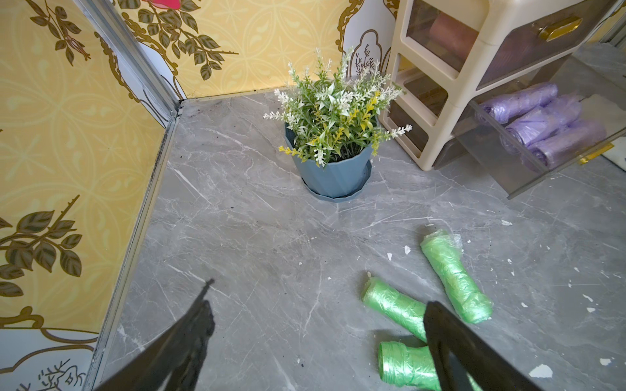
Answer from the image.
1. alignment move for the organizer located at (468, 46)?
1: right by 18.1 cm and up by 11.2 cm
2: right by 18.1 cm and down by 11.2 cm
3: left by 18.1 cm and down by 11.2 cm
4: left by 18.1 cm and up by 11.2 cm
1
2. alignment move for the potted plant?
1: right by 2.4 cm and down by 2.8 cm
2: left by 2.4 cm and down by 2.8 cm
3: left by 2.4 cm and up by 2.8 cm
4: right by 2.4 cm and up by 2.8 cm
4
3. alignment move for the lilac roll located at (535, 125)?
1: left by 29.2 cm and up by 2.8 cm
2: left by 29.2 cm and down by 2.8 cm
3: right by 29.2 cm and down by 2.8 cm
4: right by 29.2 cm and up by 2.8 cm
4
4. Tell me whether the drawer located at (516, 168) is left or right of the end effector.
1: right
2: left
1
